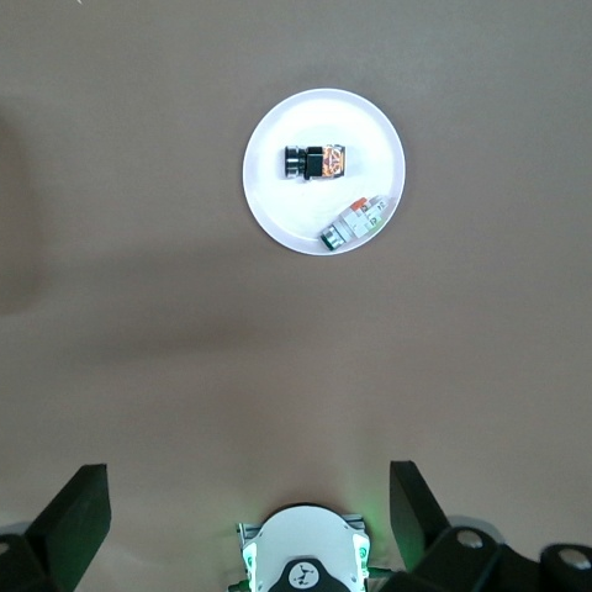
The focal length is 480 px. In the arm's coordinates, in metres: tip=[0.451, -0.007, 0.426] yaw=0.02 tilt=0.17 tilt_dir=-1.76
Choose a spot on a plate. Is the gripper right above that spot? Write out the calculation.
Plate: at (292, 209)
Where the gripper would land: (280, 245)
Gap right in the picture ≈ 0.016 m
Gap up in the picture ≈ 0.045 m
Picture right, in the arm's axes = (cos(yaw), sin(yaw)) = (cos(0.02), sin(0.02)) = (1.000, 0.020)
Picture up, in the arm's axes = (-sin(yaw), cos(yaw)) = (-0.020, 1.000)
Move = gap right × picture right + gap up × picture up = 0.016 × (1.000, 0.020) + 0.045 × (-0.020, 1.000) = (0.015, 0.045) m
New position = tip + move = (0.451, -0.007) + (0.015, 0.045) = (0.466, 0.038) m
Distance to move = √(0.015² + 0.045²) = 0.047 m
Lined up (within 0.02 m)? 0.047 ≥ 0.02, so no
